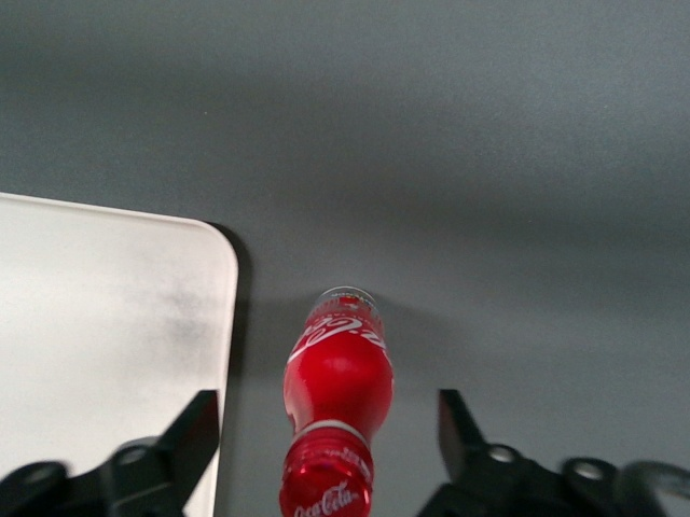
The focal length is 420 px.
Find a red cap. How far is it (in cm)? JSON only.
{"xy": [329, 465], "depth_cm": 11.6}
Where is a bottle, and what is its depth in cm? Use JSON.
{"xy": [339, 372], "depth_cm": 16.5}
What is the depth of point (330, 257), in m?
0.292
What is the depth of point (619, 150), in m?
0.284
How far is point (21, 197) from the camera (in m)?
0.282
